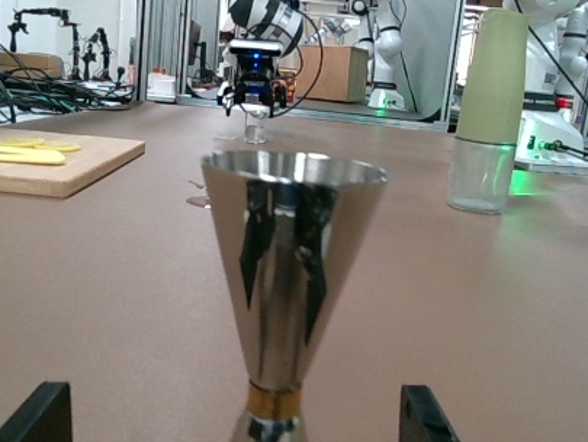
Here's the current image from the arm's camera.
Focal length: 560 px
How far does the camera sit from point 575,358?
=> Maybe 0.322 m.
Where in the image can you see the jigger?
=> 283,335
